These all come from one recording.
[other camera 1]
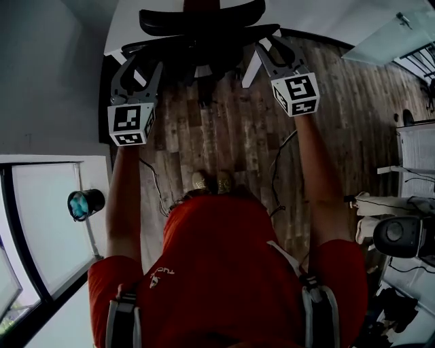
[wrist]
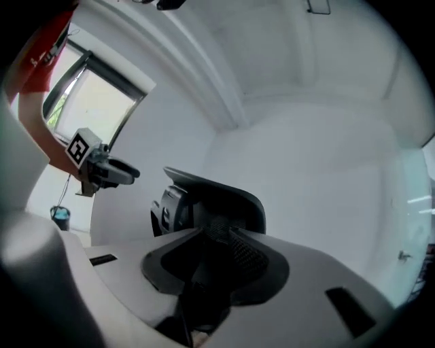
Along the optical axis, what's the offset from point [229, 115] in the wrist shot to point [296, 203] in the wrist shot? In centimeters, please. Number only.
-49.8
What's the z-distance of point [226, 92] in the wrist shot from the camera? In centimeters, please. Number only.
99.4
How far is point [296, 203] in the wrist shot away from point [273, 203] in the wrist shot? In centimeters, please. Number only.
21.3
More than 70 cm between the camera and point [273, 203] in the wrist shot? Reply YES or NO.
YES
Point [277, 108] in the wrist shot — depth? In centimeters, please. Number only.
127.7
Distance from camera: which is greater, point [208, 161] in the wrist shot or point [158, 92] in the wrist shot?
point [208, 161] in the wrist shot
